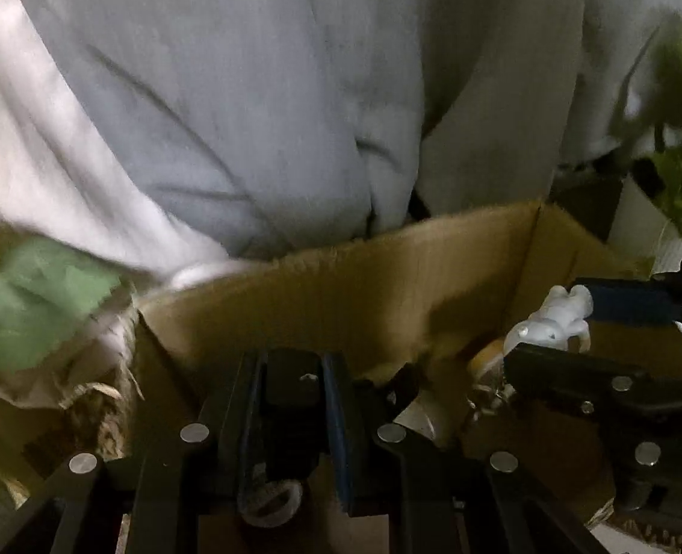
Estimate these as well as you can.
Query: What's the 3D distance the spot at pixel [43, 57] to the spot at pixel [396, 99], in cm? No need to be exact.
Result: ~22cm
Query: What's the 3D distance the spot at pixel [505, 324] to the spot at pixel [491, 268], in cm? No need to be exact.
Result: ~7cm
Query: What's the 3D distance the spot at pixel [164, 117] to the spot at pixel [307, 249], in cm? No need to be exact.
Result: ~13cm
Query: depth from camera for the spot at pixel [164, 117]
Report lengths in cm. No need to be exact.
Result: ~20cm
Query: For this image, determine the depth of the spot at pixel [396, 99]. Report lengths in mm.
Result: ~195mm
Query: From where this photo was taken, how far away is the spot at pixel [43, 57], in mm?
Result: ~142mm
